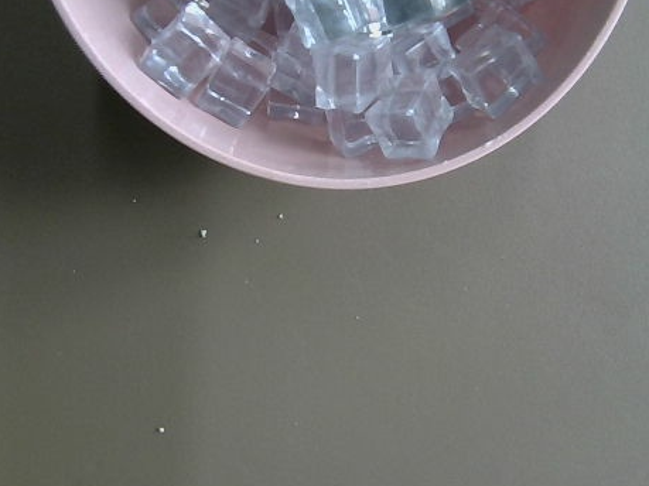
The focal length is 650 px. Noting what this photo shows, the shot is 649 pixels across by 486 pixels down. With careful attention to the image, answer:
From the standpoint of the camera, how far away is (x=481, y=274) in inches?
12.62

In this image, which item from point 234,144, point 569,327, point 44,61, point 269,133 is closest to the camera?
point 234,144

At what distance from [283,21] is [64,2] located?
0.08 m

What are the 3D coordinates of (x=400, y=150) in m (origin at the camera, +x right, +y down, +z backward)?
(0.027, -0.033, -0.230)

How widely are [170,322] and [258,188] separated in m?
0.08

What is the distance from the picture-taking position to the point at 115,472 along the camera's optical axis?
0.33 meters

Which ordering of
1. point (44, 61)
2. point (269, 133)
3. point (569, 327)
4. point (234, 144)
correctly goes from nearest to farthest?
point (234, 144) < point (269, 133) < point (44, 61) < point (569, 327)

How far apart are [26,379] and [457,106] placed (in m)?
0.24

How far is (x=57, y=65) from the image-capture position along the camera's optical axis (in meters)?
0.30

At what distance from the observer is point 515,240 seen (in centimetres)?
31.8

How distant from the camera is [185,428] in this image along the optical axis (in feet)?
1.08

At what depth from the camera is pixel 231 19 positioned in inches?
9.81

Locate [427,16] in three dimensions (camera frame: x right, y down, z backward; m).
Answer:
(0.037, -0.081, -0.230)

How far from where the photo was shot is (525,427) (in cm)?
33.3

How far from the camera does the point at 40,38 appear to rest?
0.30m

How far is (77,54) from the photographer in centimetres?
30.3

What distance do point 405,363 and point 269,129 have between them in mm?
139

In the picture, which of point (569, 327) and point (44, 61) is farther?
point (569, 327)

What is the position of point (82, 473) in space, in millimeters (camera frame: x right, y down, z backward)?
(-120, 115, -333)

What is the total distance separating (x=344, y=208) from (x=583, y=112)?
124 mm

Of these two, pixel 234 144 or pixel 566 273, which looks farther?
pixel 566 273

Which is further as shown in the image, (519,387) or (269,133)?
(519,387)

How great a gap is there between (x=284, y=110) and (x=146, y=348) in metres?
0.14
